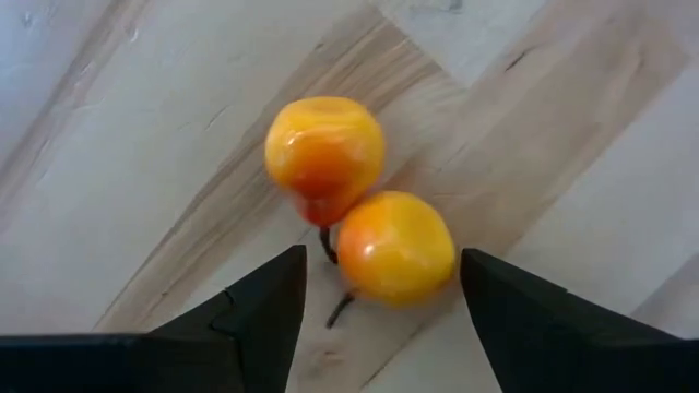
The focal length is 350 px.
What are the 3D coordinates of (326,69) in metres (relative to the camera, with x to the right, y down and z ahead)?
(-0.008, -0.038, 0.103)

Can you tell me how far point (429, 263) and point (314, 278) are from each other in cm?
4.3

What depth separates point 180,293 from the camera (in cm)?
11.6

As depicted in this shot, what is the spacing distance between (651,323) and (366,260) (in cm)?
9.7

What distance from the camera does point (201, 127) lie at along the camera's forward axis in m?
0.108

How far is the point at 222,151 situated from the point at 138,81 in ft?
0.108

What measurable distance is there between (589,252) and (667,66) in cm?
5.7

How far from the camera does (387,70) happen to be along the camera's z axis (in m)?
0.103

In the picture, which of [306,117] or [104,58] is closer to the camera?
[306,117]

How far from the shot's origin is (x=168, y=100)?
10.7 cm

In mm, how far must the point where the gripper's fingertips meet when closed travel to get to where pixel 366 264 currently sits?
24

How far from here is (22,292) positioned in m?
0.119

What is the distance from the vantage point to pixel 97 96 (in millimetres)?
108

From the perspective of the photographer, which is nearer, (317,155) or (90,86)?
(317,155)

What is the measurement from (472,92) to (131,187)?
109mm

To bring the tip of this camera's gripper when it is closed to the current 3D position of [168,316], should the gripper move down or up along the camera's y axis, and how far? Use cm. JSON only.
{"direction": "down", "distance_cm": 2.0}

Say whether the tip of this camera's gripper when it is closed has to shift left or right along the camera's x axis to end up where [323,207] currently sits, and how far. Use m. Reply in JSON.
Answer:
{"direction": "left", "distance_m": 0.017}

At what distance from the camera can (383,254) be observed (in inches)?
3.34

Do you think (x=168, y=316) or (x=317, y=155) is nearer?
(x=317, y=155)

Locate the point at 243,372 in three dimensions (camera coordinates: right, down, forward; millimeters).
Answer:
(-19, 30, 61)

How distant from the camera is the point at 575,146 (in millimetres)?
103

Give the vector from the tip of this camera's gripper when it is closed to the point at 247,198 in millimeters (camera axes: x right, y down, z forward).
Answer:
(-43, -20, 1)

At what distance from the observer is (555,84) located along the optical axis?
101 millimetres

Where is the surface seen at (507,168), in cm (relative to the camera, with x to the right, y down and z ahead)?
(4.6, -0.9, 10.5)

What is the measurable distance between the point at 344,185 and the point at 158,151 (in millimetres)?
65
